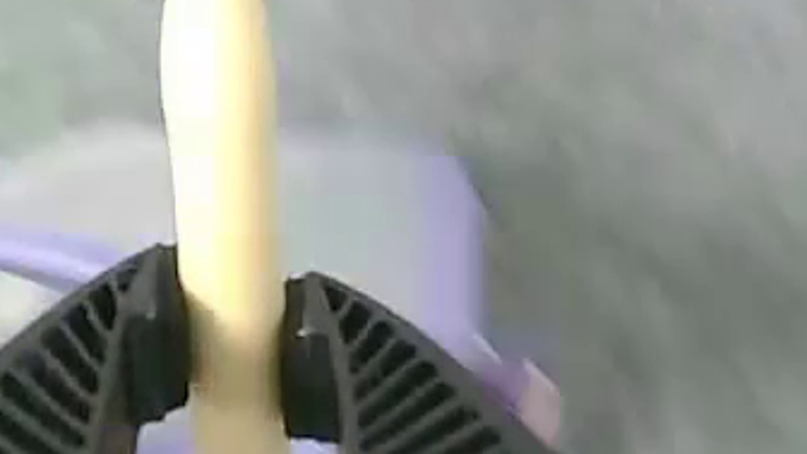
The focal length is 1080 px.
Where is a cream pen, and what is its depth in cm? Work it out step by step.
Position in the image: (222, 121)
Opposite edges: (188, 297), (284, 293)
Size in the image = √((284 − 188)² + (297 − 293)²) = 96 px
Actual size ≈ 1.1 cm
Distance = focal length × actual size / size in the image = 1080 × 1.1 / 96 = 12.4 cm
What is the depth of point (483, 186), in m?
0.362
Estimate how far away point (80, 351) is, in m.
0.113
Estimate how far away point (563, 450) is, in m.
0.321
